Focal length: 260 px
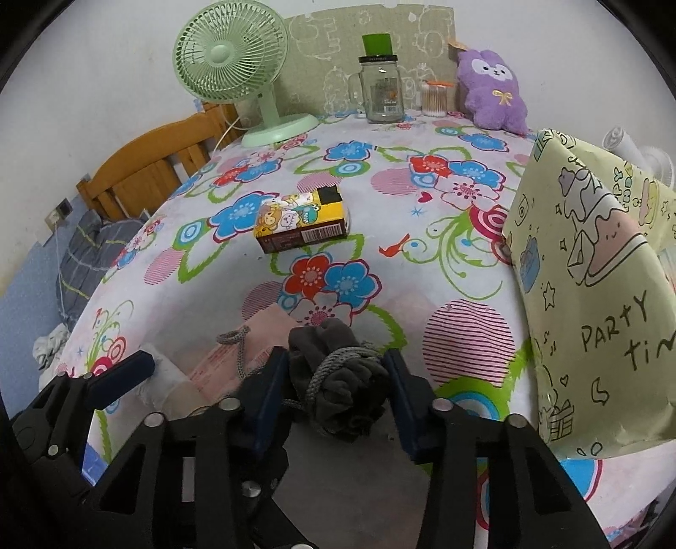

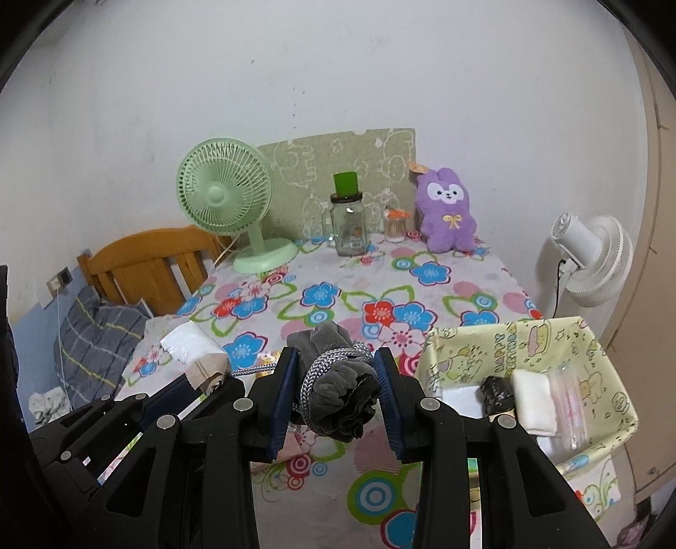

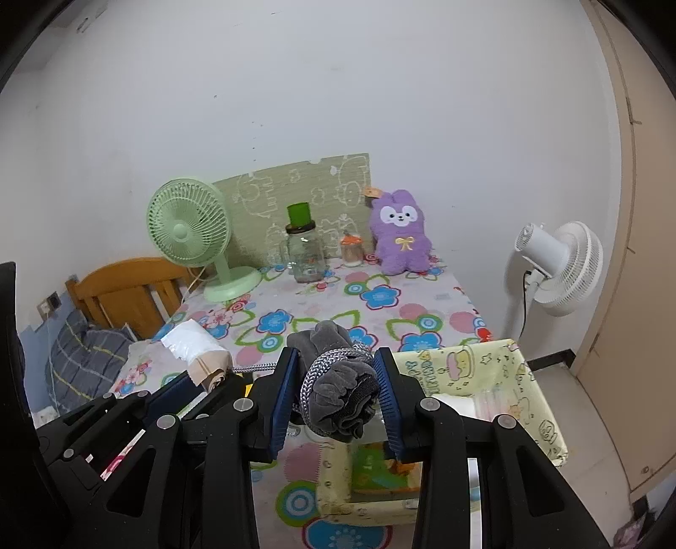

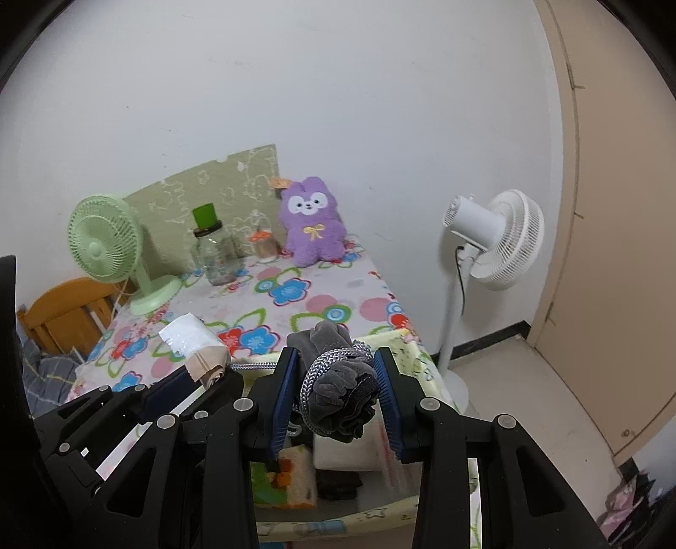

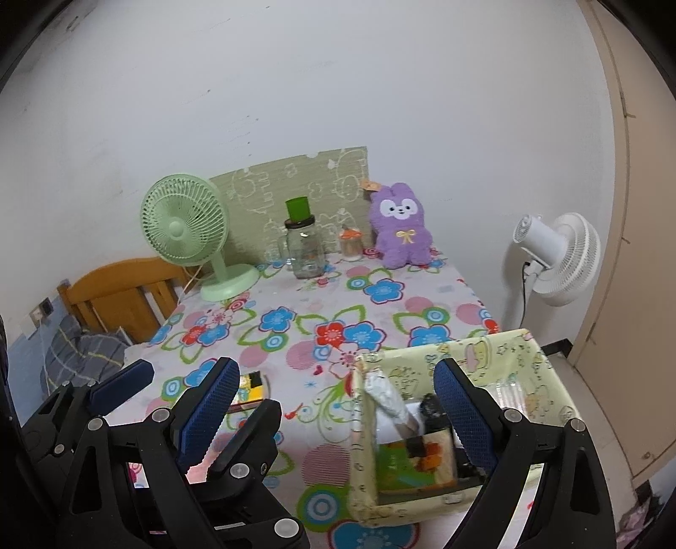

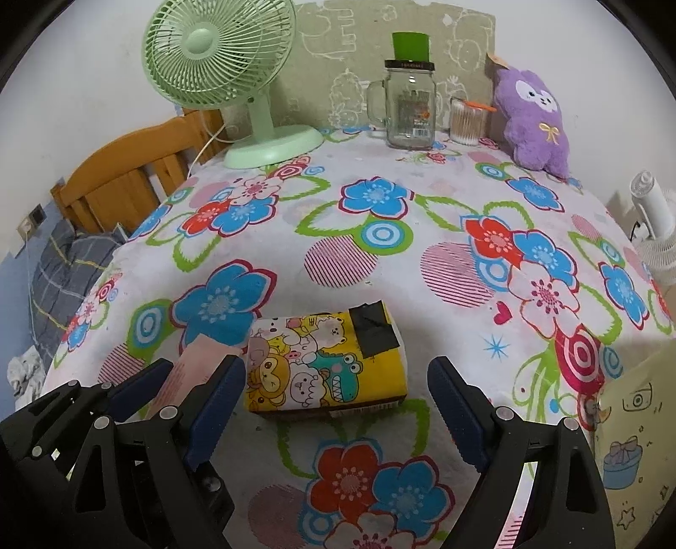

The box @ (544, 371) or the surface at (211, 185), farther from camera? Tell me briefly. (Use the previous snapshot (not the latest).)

Probably the surface at (211, 185).

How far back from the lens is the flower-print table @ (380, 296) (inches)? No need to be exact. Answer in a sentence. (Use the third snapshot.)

It's roughly 21 inches from the lens.

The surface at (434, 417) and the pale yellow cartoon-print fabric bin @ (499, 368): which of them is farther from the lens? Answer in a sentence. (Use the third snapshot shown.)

It would be the pale yellow cartoon-print fabric bin @ (499, 368).

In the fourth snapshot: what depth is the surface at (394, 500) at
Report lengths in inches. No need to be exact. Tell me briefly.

Roughly 7 inches.

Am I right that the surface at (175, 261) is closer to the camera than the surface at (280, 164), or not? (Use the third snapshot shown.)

yep

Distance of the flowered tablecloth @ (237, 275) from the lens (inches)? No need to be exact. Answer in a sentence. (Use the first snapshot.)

It's about 8 inches away.

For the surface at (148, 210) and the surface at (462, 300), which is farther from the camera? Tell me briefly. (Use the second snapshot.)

Probably the surface at (148, 210).

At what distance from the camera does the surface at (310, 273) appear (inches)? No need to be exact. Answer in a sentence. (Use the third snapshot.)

Its depth is about 24 inches.

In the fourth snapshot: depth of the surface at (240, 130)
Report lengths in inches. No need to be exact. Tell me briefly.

21 inches, roughly.

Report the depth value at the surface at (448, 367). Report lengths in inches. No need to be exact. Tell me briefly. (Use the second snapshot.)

About 9 inches from the camera.

